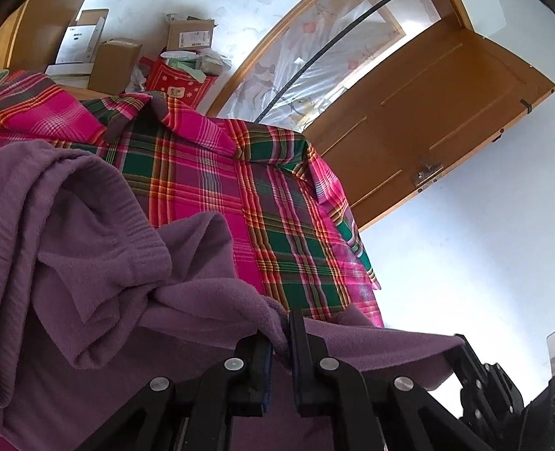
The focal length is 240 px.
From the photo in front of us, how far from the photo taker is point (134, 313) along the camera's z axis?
11.7 centimetres

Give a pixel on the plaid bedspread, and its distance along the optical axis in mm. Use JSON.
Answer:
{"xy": [284, 221], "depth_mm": 366}

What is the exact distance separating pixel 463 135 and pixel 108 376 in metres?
1.38

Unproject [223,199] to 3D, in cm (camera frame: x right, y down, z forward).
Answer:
(-6.9, -3.4, 30.4)

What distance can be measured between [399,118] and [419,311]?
112.8 cm

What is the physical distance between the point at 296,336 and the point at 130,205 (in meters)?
0.12

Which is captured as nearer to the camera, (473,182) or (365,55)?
(473,182)

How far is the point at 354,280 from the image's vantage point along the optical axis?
406mm

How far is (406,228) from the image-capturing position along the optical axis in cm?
131.8

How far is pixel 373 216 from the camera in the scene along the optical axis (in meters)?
1.19

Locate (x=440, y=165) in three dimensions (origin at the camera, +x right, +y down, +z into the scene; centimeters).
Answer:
(77.2, -31.3, 94.0)

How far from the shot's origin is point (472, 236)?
98.4 cm

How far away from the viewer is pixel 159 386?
0.06m

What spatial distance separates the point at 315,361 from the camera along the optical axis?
0.08m

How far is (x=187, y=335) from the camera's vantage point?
0.395ft

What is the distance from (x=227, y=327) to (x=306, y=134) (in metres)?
1.95

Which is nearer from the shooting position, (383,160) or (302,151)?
(302,151)
